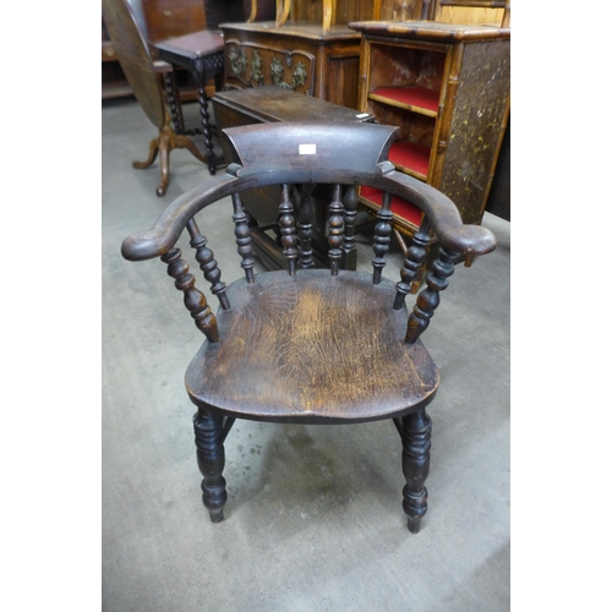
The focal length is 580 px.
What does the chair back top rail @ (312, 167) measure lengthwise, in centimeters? 64.7 centimeters
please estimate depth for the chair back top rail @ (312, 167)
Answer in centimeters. 106.9 centimeters
